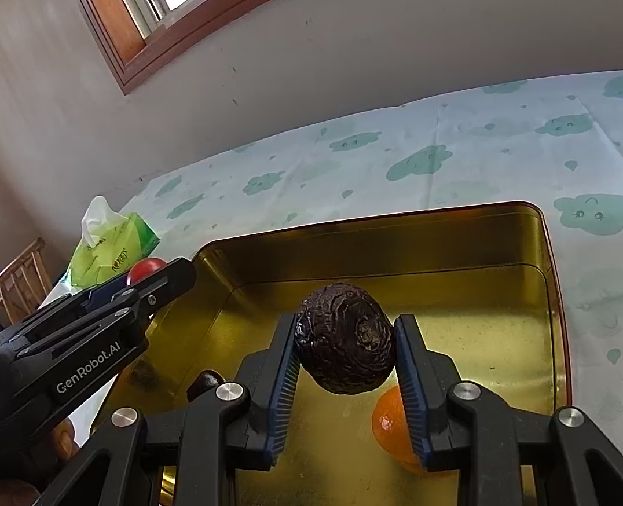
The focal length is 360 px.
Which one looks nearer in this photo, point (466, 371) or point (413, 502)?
point (413, 502)

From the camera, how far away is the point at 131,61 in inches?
27.76

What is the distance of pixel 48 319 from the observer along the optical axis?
162mm

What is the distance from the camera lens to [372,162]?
359 millimetres

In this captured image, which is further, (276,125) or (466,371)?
(276,125)

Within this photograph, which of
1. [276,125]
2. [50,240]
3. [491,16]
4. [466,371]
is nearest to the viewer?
[466,371]

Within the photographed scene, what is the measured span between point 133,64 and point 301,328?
887 millimetres

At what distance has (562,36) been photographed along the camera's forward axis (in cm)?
35.1

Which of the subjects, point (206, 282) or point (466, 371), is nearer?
point (466, 371)

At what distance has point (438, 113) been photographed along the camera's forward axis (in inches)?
14.89

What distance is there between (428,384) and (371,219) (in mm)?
133

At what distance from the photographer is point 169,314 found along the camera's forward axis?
237 millimetres

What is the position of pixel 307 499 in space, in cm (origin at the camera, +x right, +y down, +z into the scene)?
(-0.5, 12.1, 14.5)

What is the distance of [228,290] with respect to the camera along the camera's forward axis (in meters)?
0.29

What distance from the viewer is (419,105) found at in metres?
0.41

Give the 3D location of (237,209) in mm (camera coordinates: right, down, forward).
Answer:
(-90, -51, 420)

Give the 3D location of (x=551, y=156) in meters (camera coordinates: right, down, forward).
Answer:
(0.198, -0.079, 0.239)

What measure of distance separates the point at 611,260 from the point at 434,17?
456mm

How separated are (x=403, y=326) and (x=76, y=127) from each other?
1.32 meters

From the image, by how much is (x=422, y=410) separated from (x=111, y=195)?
4.598ft

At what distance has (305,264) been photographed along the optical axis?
0.25 metres

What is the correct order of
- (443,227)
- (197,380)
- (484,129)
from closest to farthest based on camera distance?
(443,227)
(197,380)
(484,129)

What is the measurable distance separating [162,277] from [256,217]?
0.679 feet
